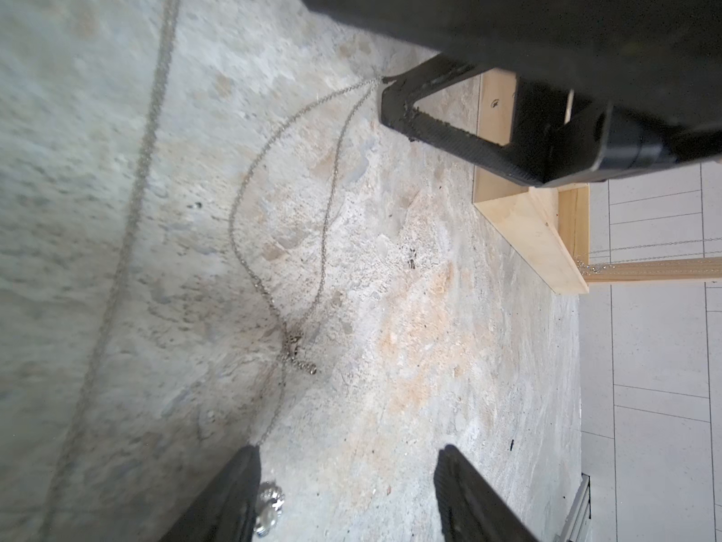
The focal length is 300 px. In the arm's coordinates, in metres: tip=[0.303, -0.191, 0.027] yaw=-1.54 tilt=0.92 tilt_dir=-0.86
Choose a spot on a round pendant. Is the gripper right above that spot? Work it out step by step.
Round pendant: pixel (269, 504)
Spot straight below the gripper: (301, 433)
Gap right in the image ≈ -0.013 m
Gap up in the image ≈ -0.018 m
Image right, in the arm's axes = (cos(yaw), sin(yaw)) = (cos(-1.54), sin(-1.54)) = (0.031, -1.000)
Image up, in the arm's axes = (-sin(yaw), cos(yaw)) = (1.000, 0.031)
Move = gap right * image right + gap up * image up = -0.013 * (0.031, -1.000) + (-0.018) * (1.000, 0.031) = (-0.018, 0.012) m
Target = tip + move = (0.303, -0.191) + (-0.018, 0.012) = (0.285, -0.179) m
Distance to move = sqrt((-0.018)^2 + 0.012^2) = 0.022 m
Lined up (within 0.02 m)? 0.022 >= 0.02, so no
